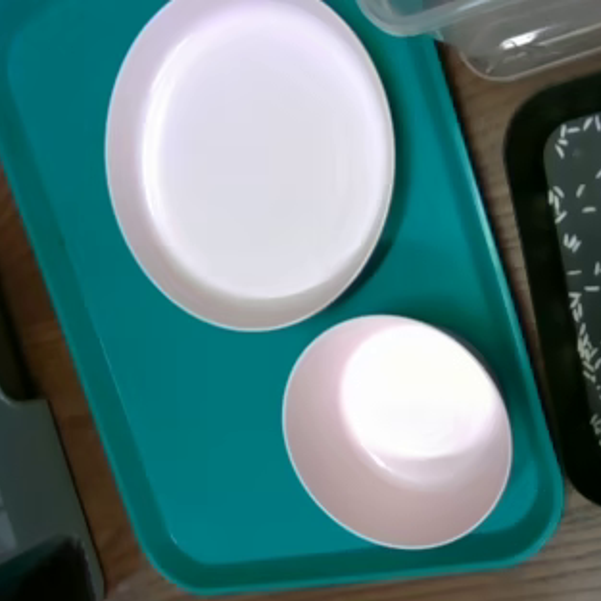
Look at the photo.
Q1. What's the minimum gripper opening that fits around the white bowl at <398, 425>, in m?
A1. Probably around 0.125 metres.

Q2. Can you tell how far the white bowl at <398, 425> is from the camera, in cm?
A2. It's about 35.4 centimetres away.

